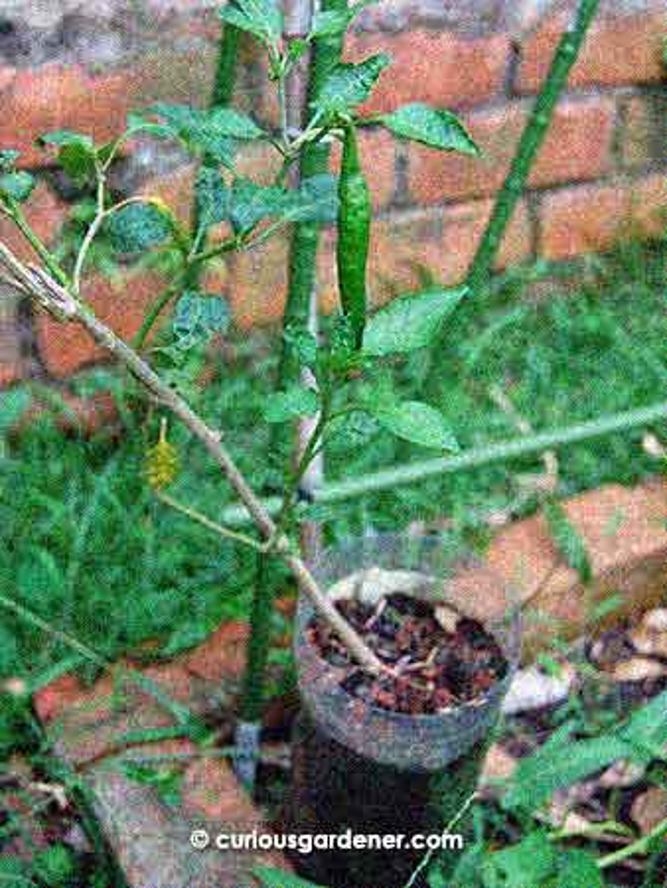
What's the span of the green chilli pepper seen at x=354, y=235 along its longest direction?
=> about 3.9 inches
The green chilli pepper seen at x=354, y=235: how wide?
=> about 0.6 inches
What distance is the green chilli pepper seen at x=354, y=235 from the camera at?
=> about 33.2 inches
